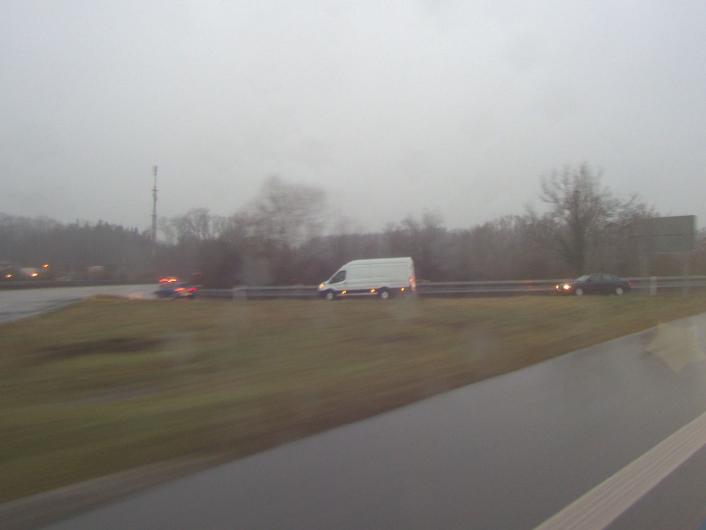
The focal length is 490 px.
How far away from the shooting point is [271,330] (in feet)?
40.1

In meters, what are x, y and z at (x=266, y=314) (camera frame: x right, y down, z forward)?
(-3.01, 1.67, 17.09)

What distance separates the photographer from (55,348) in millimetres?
10216

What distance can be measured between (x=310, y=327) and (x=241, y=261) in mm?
38013

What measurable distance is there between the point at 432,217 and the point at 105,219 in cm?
2688

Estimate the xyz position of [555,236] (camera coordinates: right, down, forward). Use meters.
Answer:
(18.28, -2.48, 44.67)

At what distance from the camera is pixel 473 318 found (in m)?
13.5

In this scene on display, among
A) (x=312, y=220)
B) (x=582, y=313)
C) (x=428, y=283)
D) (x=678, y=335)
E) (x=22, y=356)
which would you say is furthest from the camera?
(x=312, y=220)

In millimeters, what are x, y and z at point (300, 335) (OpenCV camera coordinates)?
(-1154, 1480, 10788)

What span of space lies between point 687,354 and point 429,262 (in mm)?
34554

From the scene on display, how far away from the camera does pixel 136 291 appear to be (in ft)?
124

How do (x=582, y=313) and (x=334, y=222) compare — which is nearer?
(x=582, y=313)

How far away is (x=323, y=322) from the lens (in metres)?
13.9

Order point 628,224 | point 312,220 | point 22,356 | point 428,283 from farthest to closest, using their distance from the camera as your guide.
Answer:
point 312,220
point 628,224
point 428,283
point 22,356

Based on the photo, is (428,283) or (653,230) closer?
(653,230)

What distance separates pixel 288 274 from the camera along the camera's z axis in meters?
44.0

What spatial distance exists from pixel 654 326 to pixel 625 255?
112 ft

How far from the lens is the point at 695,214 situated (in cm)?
2397

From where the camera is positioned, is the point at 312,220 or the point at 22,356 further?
the point at 312,220

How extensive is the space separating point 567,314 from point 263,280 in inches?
1322

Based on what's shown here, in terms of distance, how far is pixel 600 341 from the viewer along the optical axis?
31.4ft

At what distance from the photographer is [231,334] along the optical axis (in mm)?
11700

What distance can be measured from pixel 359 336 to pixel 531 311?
7.57 m
